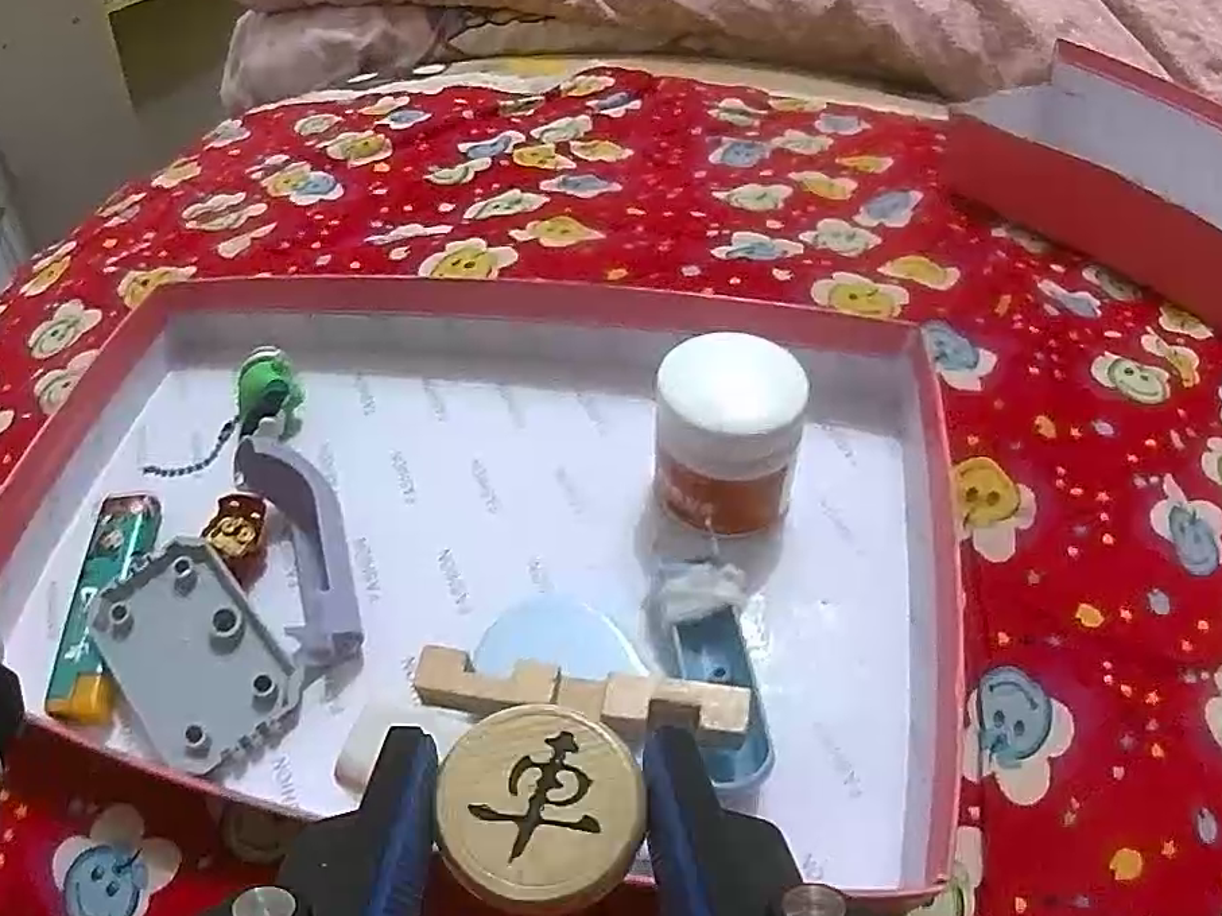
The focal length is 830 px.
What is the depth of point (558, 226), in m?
0.35
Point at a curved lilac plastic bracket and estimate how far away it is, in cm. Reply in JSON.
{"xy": [310, 551], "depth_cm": 22.9}
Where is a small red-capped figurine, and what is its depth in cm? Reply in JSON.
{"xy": [236, 524], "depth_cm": 23.5}
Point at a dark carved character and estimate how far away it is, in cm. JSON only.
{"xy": [539, 807], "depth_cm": 11.2}
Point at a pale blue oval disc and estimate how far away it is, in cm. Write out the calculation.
Pixel: (546, 639)
Edge pixels: (485, 631), (629, 637)
Size in the image = sqrt((629 - 485)^2 + (637 - 631)^2) = 144 px
Real size: about 3.6 cm
Depth = focal length * real size / size in the image = 830 * 3.6 / 144 = 20.8 cm
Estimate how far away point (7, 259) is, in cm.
133.4
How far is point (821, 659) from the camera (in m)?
0.21
